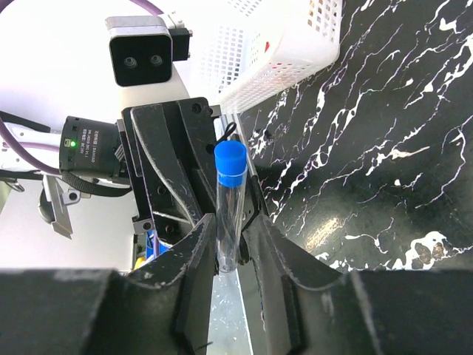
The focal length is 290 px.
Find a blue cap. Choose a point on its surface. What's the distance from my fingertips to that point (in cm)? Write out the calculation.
Where the fingertips would meet: at (235, 218), depth ≈ 14.9 cm
Blue cap: at (230, 151), depth ≈ 11.2 cm
Ahead = object depth − fingertip depth = 11.2 − 14.9 = -3.7 cm
Right of the fingertips ≈ -0.1 cm
Down from the fingertips ≈ -3.0 cm
Distance = √(ahead² + right² + down²) = √((-3.7)² + (-0.1)² + (-3.0)²) = 4.8 cm
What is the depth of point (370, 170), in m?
0.284
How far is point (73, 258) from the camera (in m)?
2.083
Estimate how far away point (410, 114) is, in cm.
25.2
